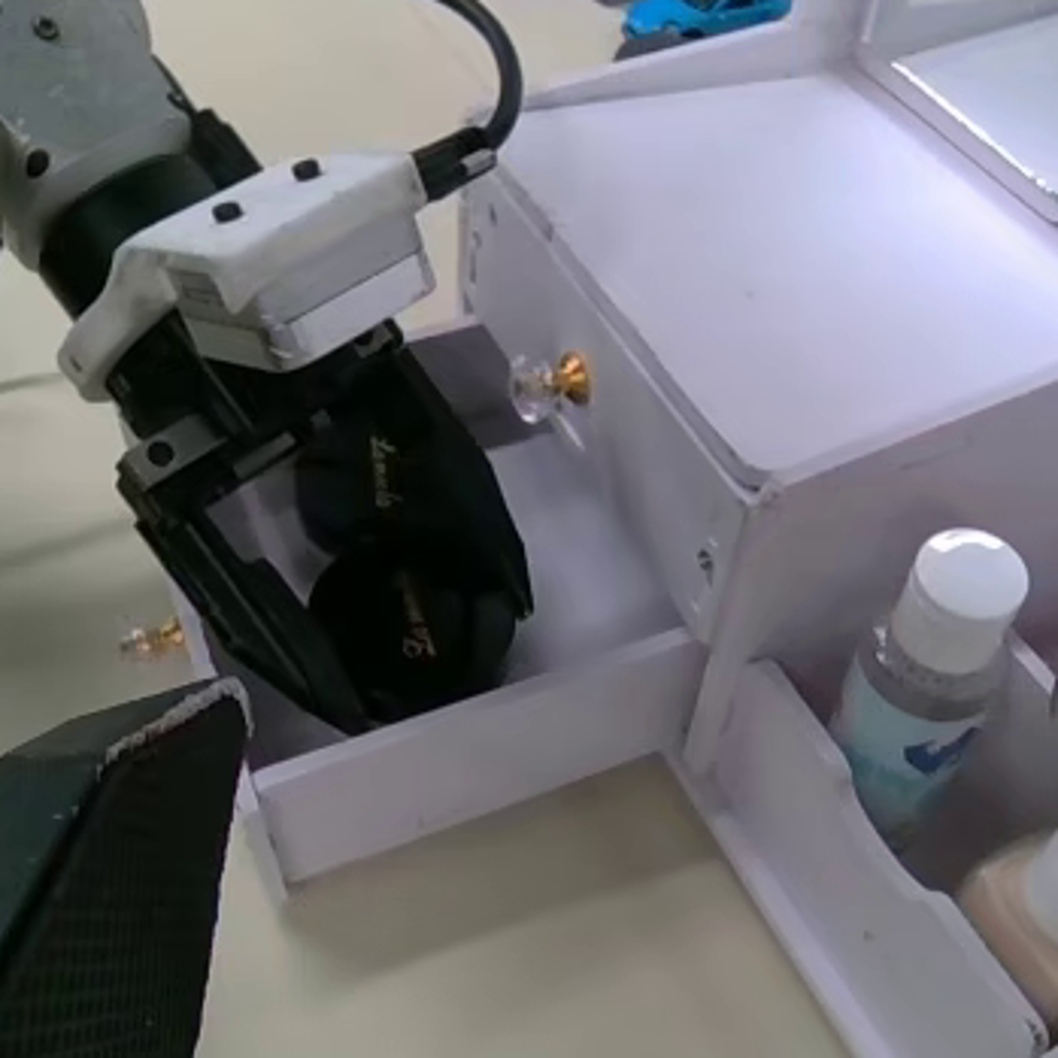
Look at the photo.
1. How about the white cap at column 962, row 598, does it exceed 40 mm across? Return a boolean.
False
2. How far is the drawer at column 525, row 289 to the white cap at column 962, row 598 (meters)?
0.149 m
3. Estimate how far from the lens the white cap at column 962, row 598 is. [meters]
0.236 m
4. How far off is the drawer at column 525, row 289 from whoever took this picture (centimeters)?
32.2 cm
